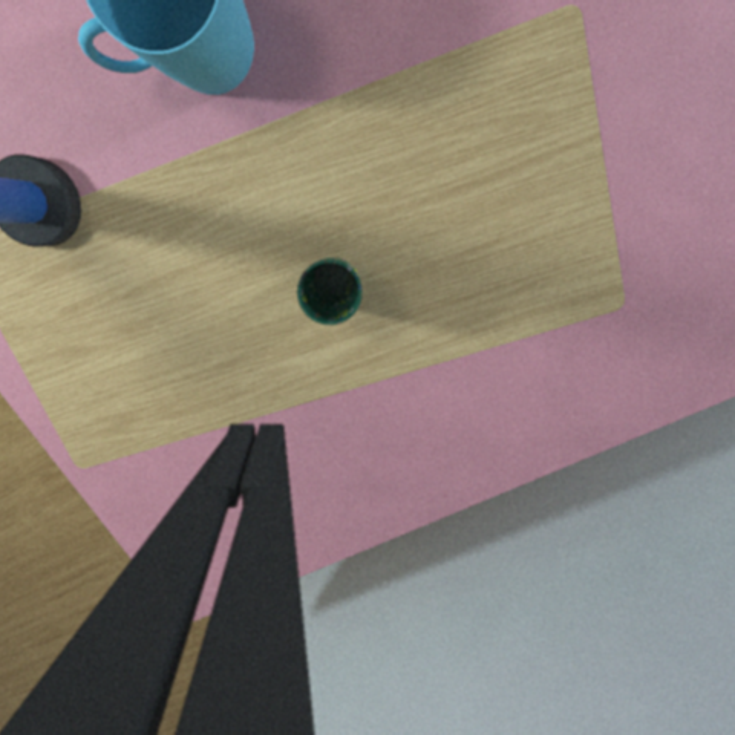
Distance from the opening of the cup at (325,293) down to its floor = 0.088 metres
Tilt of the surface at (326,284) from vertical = 90°
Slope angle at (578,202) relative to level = 0°
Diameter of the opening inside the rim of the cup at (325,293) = 0.053 metres
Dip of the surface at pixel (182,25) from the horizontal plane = 0°
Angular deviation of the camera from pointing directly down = 17°
